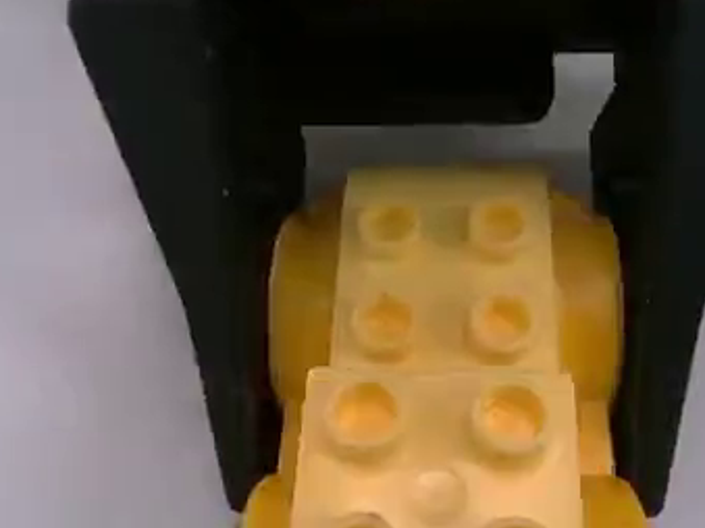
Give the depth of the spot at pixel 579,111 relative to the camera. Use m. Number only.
0.190
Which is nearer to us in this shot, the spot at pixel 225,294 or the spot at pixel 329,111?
spot at pixel 225,294
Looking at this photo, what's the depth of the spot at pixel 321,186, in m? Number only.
0.181
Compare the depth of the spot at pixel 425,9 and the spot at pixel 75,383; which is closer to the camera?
spot at pixel 425,9
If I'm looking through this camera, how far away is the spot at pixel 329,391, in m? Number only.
0.096
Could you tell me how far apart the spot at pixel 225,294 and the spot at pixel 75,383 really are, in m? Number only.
0.054
